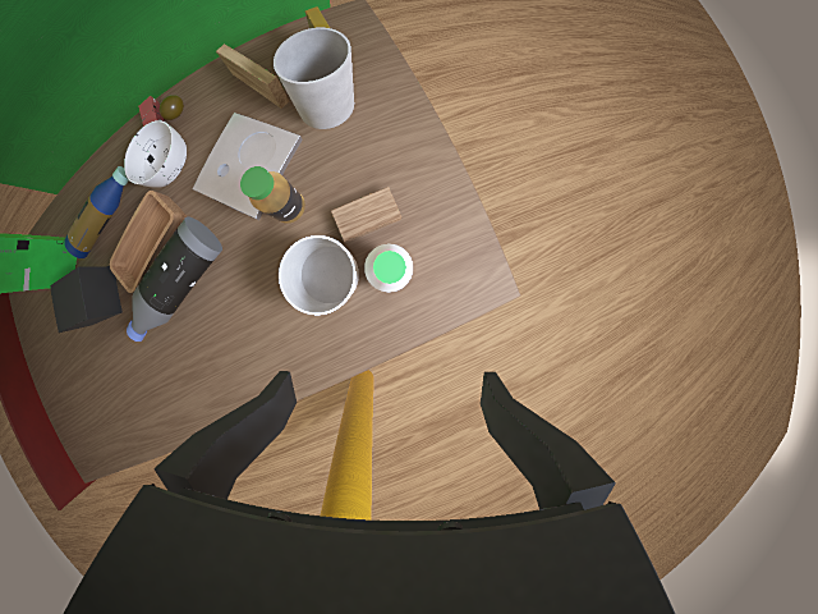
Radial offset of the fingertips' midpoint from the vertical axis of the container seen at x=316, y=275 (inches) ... 3.0 inches
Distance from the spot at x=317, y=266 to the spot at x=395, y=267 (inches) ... 5.4 inches
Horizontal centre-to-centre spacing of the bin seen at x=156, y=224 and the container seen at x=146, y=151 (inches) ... 5.0 inches
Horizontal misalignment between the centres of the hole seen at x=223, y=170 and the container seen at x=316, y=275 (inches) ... 8.0 inches
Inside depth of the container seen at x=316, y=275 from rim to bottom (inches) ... 3.1 inches
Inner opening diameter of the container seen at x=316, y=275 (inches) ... 2.9 inches
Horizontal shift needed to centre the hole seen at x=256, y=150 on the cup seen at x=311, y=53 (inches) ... 4.3 inches
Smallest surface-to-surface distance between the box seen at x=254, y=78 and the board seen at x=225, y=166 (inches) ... 1.2 inches
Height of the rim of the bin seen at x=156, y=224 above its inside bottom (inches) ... 1.2 inches
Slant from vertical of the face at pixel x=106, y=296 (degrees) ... 0 deg
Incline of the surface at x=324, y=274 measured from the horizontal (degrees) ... 0 deg
